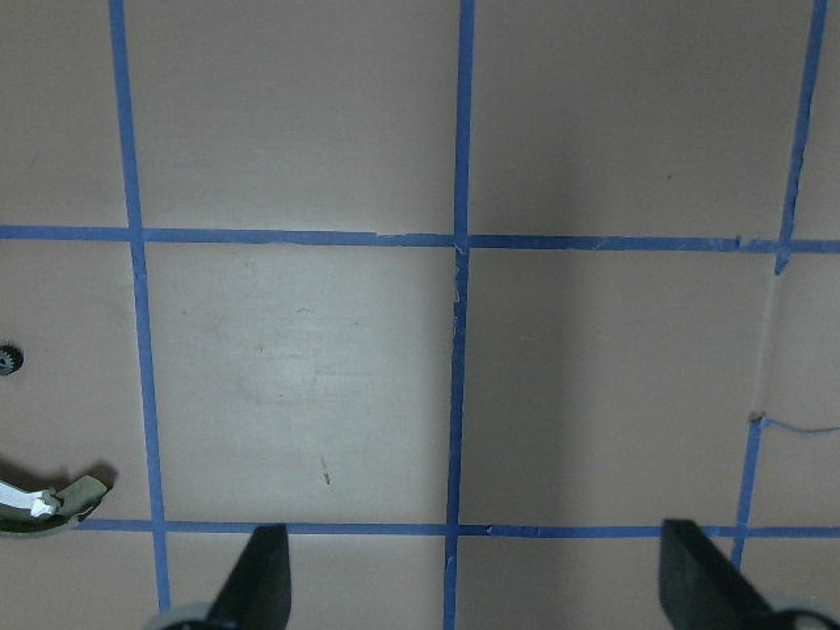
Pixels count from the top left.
From the fingertips, the distance to the small black toothed bearing gear comes to 44.8cm.
